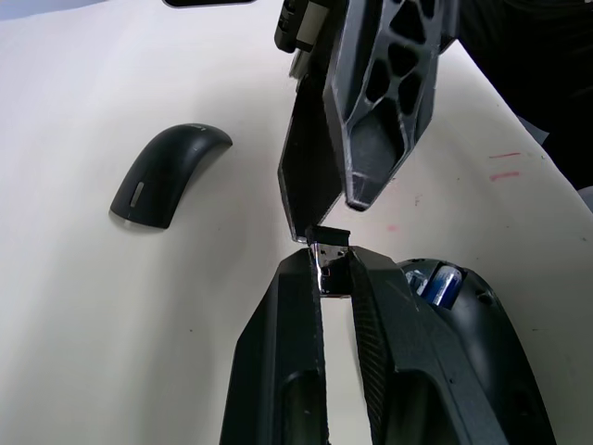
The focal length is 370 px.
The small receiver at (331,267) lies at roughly 10cm from the camera.
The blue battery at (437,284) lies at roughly 18cm from the camera.
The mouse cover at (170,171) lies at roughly 27cm from the camera.
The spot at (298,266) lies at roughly 9cm from the camera.
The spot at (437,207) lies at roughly 24cm from the camera.
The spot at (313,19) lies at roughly 12cm from the camera.
